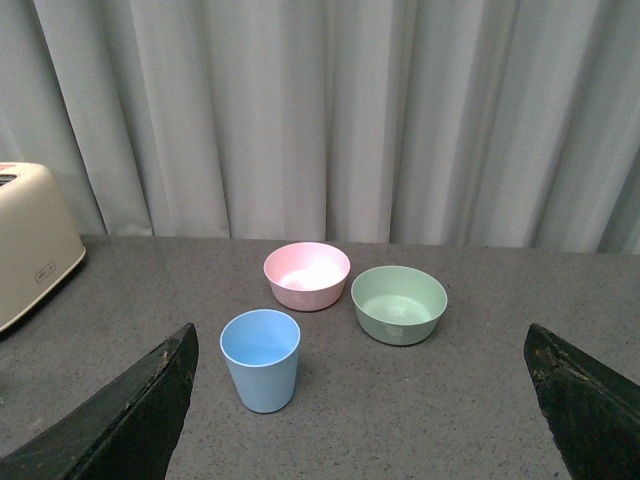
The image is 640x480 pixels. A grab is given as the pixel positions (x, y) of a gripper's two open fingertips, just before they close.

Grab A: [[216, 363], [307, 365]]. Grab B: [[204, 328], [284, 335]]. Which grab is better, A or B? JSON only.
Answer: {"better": "A", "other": "finger_hits_object"}

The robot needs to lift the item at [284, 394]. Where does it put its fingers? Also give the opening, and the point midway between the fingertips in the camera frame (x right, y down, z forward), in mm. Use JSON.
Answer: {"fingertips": [[217, 363], [307, 350]], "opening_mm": 90, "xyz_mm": [-57, 112, 397]}

